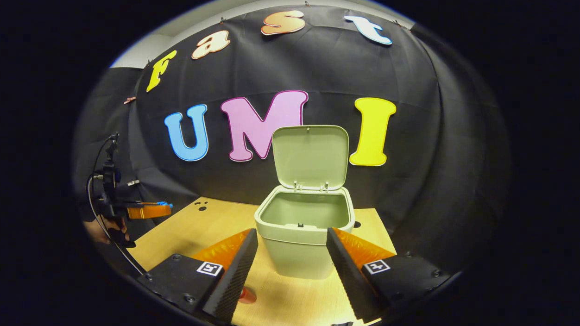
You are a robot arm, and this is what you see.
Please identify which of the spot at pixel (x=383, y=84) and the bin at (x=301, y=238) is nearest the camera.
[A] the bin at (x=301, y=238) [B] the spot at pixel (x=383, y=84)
[A]
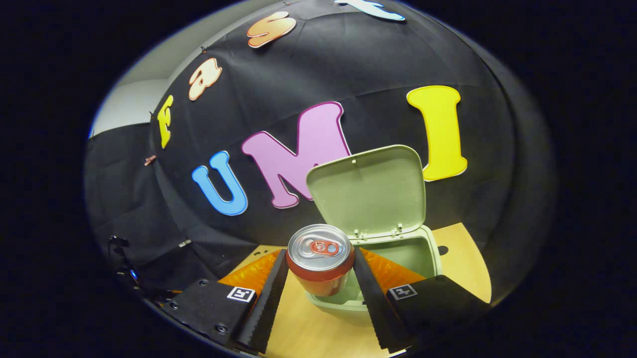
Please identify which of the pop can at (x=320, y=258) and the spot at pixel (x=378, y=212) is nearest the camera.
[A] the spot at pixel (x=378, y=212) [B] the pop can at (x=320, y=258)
[B]
